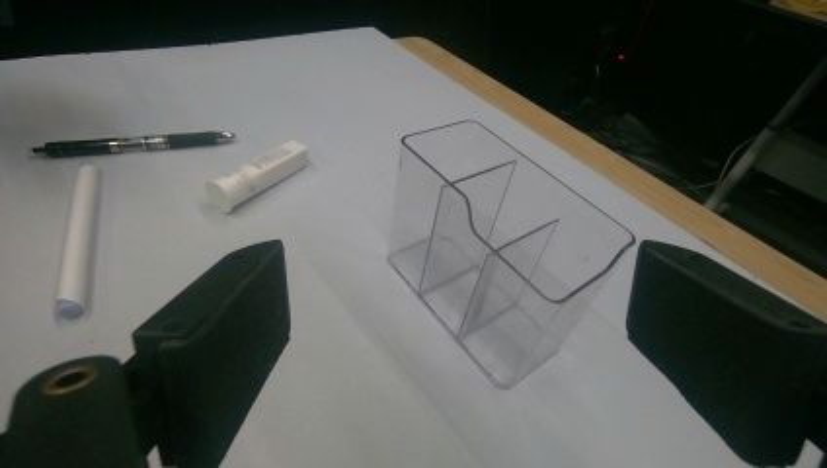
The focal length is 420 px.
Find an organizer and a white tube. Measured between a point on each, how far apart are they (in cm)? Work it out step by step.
Organizer: at (469, 252), depth ≈ 22.7 cm
White tube: at (78, 240), depth ≈ 27.1 cm
Difference across the image ≈ 24.6 cm
Depth difference = 27.1 − 22.7 = 4.4 cm
Straight-line distance = √(difference across the image² + depth difference²) = √(24.6² + 4.4²) = 25.0 cm
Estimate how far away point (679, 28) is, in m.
1.67
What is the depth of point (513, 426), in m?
0.23
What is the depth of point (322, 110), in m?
0.46
